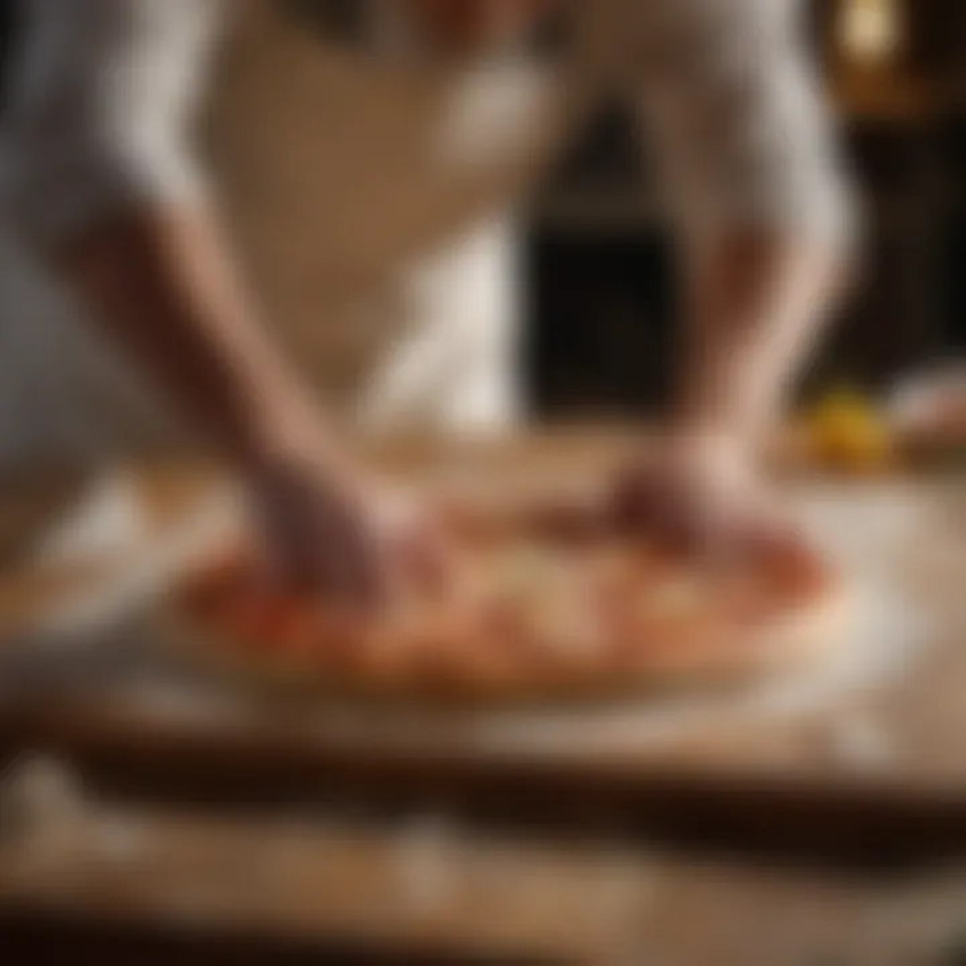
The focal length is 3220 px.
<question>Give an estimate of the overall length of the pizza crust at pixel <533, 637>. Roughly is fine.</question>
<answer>around 0.4m</answer>
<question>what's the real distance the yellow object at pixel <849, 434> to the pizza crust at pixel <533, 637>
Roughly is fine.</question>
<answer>around 0.5m</answer>
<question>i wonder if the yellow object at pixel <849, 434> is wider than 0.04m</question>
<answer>yes</answer>
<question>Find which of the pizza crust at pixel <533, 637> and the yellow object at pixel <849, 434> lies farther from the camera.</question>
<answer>the yellow object</answer>
